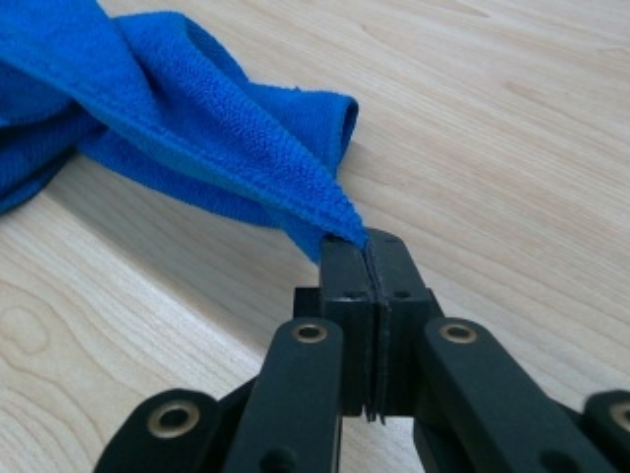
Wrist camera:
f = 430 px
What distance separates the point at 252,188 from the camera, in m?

The camera is 0.11m from the point at 252,188.

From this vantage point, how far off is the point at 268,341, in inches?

It's about 6in away.

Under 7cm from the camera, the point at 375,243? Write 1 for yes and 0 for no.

0

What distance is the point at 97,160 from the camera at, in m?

0.20m, roughly.

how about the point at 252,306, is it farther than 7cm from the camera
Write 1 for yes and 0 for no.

1

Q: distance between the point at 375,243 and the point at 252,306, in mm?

It's about 70mm.

